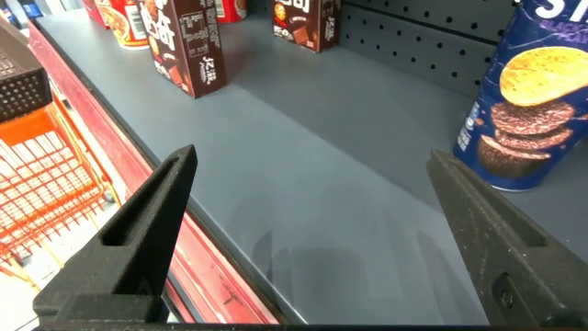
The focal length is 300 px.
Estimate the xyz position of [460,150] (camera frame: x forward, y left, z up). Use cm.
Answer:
(24.1, -13.5, 1.1)

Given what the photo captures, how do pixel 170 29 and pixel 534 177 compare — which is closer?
pixel 534 177

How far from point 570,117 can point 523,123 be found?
2.2 cm

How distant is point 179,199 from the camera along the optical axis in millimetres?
103

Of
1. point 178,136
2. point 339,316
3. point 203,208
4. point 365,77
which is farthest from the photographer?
point 365,77

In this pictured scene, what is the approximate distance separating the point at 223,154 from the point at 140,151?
0.080 meters

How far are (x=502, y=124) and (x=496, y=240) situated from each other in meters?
0.155

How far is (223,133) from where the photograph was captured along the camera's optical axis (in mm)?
266

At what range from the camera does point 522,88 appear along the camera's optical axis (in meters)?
0.183

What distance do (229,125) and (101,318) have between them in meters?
0.228

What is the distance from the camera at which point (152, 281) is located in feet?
0.266

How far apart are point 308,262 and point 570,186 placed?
0.202 m

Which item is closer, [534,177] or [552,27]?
[552,27]

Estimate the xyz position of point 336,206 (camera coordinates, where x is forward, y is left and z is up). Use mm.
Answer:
(207, -30, -29)

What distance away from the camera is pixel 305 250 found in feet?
0.607

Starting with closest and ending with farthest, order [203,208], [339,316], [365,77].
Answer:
[339,316], [203,208], [365,77]

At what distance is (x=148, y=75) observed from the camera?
0.352 m

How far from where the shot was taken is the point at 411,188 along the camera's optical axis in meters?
0.216

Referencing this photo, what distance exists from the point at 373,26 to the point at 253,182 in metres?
0.257

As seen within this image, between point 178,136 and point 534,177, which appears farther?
point 178,136

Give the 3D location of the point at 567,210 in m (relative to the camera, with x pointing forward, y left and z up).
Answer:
(0.204, -0.188, -0.031)

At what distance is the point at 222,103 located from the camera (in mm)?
302

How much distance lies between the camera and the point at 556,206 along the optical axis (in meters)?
0.207
